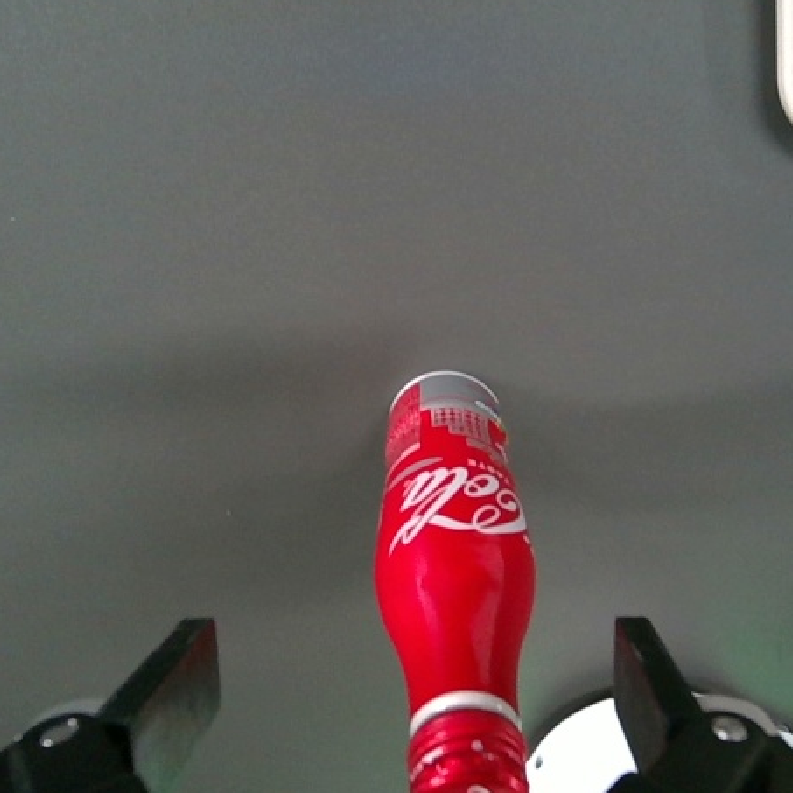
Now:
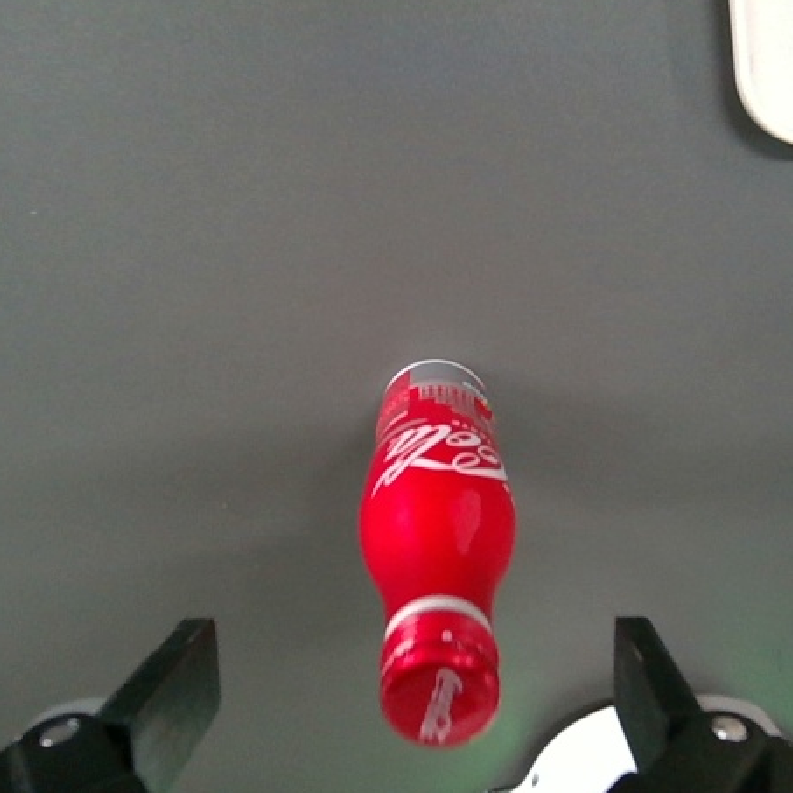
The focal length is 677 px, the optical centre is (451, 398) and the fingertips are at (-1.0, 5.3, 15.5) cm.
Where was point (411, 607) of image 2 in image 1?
[437, 704]
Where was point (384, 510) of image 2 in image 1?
[403, 575]
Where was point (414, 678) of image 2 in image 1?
out of view
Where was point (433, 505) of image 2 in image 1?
[454, 576]
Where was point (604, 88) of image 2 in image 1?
[632, 87]
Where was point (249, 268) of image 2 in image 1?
[247, 277]
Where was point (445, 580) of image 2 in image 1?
[470, 671]
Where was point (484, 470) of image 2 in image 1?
[504, 525]
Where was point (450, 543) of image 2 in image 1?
[474, 624]
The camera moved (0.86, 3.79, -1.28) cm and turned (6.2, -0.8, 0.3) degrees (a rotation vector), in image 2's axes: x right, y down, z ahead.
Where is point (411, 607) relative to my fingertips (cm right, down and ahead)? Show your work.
Same point in image 1: (437, 704)
Lens distortion: small
Corrected for the turn = (437, 704) rotated by (-6.2, 0.8, -0.3) degrees = (448, 797)
Shift in y = 797 - 607 = 190 px
Pixels from centre = 797 - 398 = 399 px
Depth = (focal length * move down - pixels from centre * move ahead) / shift = (677 * 3.79 - 399 * (-1.28)) / 190 = (2565.83 - (-510.72)) / 190 = 3076.55 / 190 = 16.2 cm
Right of the camera = (x - centre x) * depth / focal length = (411 - 451) * 16.2 / 677 = -1.0 cm
Down from the camera = (y - centre y) * depth / focal length = (607 - 398) * 16.2 / 677 = 5.0 cm
From the fingertips = (right, down, depth) - fingertips = (-1.0, 5.0, 16.2) - (-1.0, 5.3, 15.5) = (0.0, -0.3, 0.7) cm
Would the fingertips close on that exact spot? maybe
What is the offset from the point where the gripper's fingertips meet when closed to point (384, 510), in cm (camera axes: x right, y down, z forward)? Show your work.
Same point in image 1: (403, 575)
Lens distortion: small
Corrected for the turn = (403, 575) rotated by (-6.2, 0.8, -0.3) degrees = (412, 656)
Shift in y = 656 - 510 = 146 px
Pixels from centre = 656 - 398 = 258 px
Depth = (focal length * move down - pixels from centre * move ahead) / shift = (677 * 3.79 - 258 * (-1.28)) / 146 = (2565.83 - (-330.24)) / 146 = 2896.07 / 146 = 19.8 cm
Right of the camera = (x - centre x) * depth / focal length = (384 - 451) * 19.8 / 677 = -2.0 cm
Down from the camera = (y - centre y) * depth / focal length = (510 - 398) * 19.8 / 677 = 3.3 cm
From the fingertips = (right, down, depth) - fingertips = (-2.0, 3.3, 19.8) - (-1.0, 5.3, 15.5) = (-1.0, -2.0, 4.3) cm
Would the fingertips close on that exact spot? no
